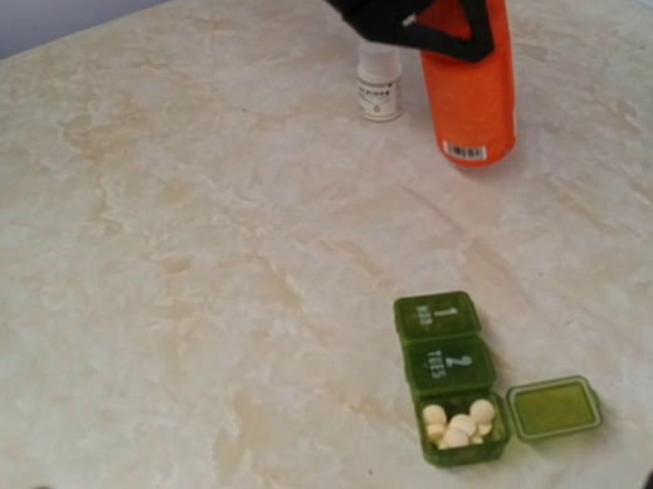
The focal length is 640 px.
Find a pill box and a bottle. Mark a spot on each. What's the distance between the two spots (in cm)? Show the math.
Pill box: pixel (451, 372), depth ~ 29.0 cm
Bottle: pixel (379, 64), depth ~ 45.9 cm
Gap in the image plane ~ 17.7 cm
Depth gap = 45.9 - 29.0 = 16.9 cm
Total distance = sqrt(gap in the image plane**2 + depth gap**2) = sqrt(17.7**2 + 16.9**2) = 24.5 cm
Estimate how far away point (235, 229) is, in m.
0.406
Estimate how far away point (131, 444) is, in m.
0.292
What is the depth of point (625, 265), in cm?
36.6
